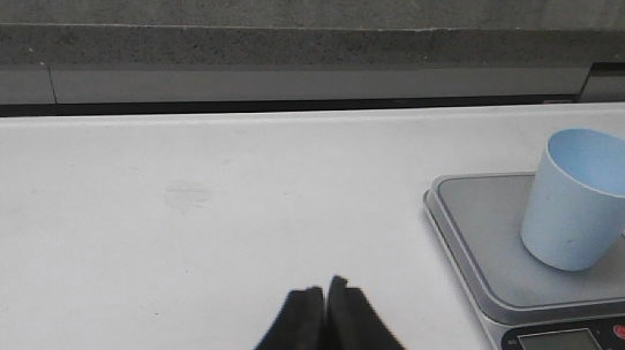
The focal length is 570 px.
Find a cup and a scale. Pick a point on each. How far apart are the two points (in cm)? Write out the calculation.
Cup: pixel (572, 215), depth ≈ 37.4 cm
Scale: pixel (582, 335), depth ≈ 39.1 cm
Gap in the image plane ≈ 8.4 cm
Depth gap = 39.1 - 37.4 = 1.7 cm
Straight-line distance = sqrt(gap in the image plane^2 + depth gap^2) = sqrt(8.4^2 + 1.7^2) = 8.6 cm
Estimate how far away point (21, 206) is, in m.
0.450
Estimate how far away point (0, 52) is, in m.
0.492
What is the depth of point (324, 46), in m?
0.542
